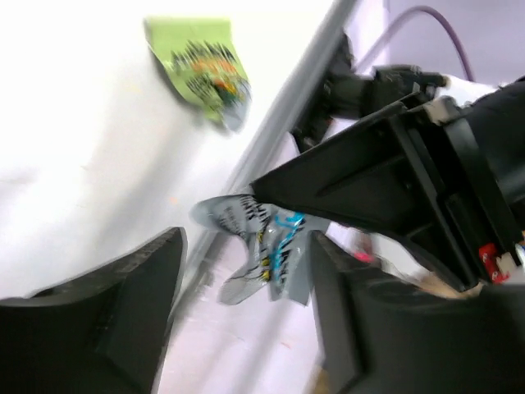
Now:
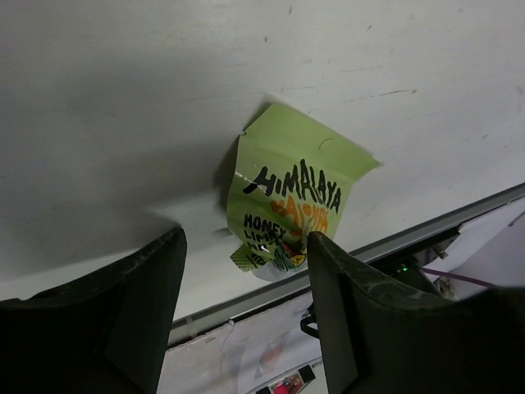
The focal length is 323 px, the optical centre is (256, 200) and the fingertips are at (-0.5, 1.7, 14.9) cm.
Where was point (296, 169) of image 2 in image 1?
[188, 45]
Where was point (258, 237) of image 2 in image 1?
[198, 86]
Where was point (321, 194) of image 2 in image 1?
[214, 52]
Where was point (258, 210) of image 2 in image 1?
[187, 73]
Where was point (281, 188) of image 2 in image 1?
[189, 56]
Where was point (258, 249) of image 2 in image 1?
[205, 94]
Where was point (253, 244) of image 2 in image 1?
[201, 94]
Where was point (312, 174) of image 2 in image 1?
[199, 44]
